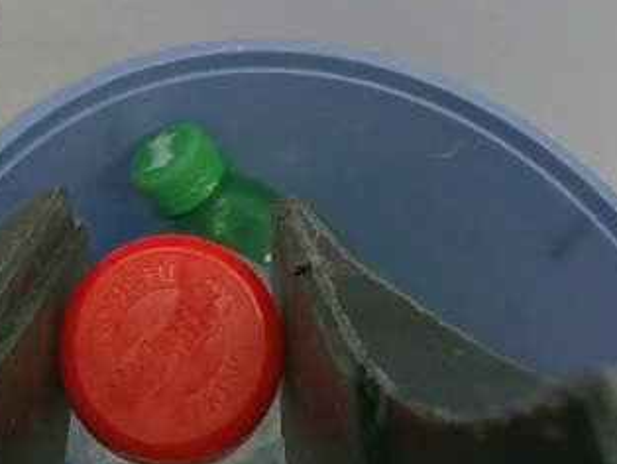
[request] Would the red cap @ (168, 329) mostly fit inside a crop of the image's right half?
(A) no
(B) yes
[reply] A
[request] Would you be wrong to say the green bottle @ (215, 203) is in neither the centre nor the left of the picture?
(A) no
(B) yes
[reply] B
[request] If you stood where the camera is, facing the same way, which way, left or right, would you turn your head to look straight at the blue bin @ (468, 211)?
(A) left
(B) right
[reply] B
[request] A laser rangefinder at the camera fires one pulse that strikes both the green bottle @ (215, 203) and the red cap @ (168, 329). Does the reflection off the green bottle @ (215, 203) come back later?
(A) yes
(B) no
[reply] A
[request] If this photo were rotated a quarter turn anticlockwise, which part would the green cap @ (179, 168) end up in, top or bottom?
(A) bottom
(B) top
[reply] A
